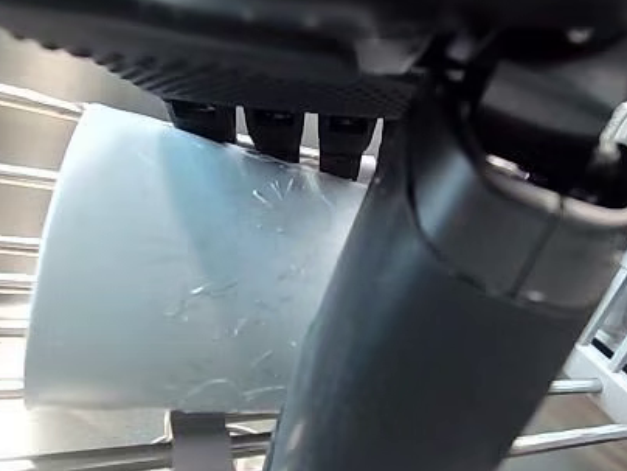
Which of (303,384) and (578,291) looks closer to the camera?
(578,291)

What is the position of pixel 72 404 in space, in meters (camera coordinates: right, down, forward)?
(-0.046, 0.032, 0.097)

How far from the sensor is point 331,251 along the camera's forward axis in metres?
0.105

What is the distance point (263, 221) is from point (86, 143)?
0.037 m

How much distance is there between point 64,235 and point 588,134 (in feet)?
0.289

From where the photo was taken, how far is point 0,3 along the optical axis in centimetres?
5.3

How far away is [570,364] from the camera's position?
25.4 centimetres

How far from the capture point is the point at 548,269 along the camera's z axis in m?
0.059

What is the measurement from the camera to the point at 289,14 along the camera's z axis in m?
0.051

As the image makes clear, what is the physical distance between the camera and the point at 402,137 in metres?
0.066

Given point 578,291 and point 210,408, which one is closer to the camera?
point 578,291

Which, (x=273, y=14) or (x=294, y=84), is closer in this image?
(x=273, y=14)

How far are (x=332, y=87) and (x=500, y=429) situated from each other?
5.9 centimetres

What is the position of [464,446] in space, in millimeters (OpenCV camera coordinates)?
(23, 32, 71)

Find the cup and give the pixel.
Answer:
(174, 269)

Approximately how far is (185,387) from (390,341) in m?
0.049

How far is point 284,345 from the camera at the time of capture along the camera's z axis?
9.9 cm

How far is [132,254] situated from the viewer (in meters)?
0.092
